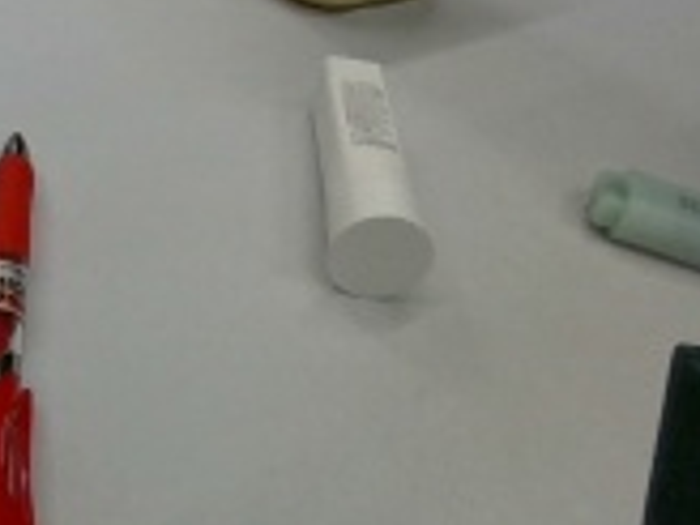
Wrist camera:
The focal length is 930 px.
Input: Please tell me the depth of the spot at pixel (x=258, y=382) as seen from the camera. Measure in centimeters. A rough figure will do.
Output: Its depth is about 21 cm.
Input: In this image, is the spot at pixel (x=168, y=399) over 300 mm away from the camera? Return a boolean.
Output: false
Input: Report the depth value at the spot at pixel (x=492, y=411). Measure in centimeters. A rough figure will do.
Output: About 23 cm from the camera.
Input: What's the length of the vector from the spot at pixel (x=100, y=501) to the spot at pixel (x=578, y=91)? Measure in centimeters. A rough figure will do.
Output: That's roughly 26 cm.
